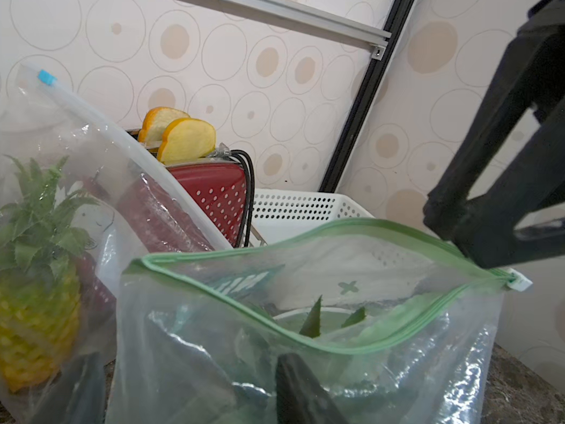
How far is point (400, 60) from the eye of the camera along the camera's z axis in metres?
0.949

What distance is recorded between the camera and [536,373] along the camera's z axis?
822 millimetres

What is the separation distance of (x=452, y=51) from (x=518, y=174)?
83.9 cm

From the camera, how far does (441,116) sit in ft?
2.928

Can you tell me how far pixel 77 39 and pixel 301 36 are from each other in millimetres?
481

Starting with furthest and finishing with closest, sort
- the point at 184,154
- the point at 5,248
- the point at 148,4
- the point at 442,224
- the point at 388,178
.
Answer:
the point at 388,178, the point at 148,4, the point at 184,154, the point at 5,248, the point at 442,224

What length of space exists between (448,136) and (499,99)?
0.774m

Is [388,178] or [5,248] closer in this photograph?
[5,248]

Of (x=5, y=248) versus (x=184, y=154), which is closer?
(x=5, y=248)

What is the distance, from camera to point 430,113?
0.907 m

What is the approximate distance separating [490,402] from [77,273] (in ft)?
1.975

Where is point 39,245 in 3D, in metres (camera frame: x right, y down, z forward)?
(-0.208, 0.029, 0.274)

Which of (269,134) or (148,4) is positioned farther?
(269,134)

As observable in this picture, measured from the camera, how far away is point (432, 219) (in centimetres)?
17.5

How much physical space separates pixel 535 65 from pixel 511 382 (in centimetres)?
66.7

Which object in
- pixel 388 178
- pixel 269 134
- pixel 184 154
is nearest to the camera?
pixel 184 154

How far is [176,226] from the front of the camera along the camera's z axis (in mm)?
259

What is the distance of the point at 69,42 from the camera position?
494 mm

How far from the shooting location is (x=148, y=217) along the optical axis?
0.260 metres

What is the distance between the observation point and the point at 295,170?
999mm

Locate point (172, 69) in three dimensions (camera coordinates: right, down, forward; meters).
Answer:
(-0.207, -0.254, 0.637)

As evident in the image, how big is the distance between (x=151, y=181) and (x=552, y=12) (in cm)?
22.8

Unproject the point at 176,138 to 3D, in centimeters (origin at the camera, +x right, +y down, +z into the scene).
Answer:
(-14.9, -9.7, 48.5)
